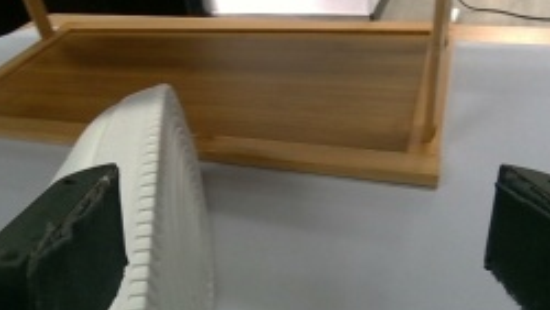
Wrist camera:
Query: Estimate depth: the spot at pixel (544, 304).
Result: Depth: 0.083 m.
Query: Of the spot at pixel (515, 111) and the spot at pixel (148, 273), which one is farther from the camera?
Result: It's the spot at pixel (515, 111).
Query: What depth would a depth sensor at the camera report for the spot at pixel (436, 23)?
Result: 0.277 m or so.
Query: how far away is the spot at pixel (5, 133) from the camera in this shot
Result: 0.409 m or so.
Query: How much distance separates the camera from the spot at pixel (540, 86)?
Result: Looks like 0.375 m.
